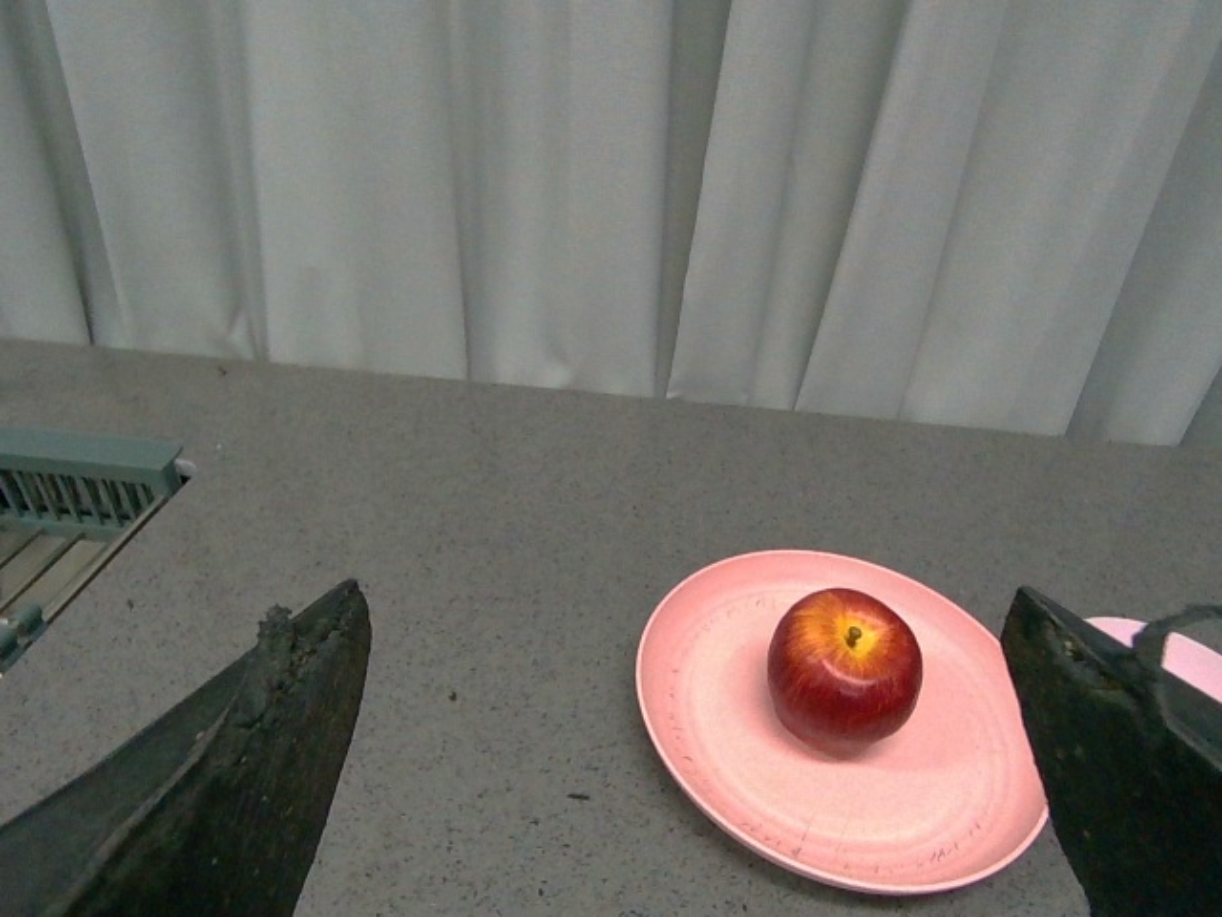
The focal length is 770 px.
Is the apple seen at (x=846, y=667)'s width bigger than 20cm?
no

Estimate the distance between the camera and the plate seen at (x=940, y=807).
It's about 39.1cm away.

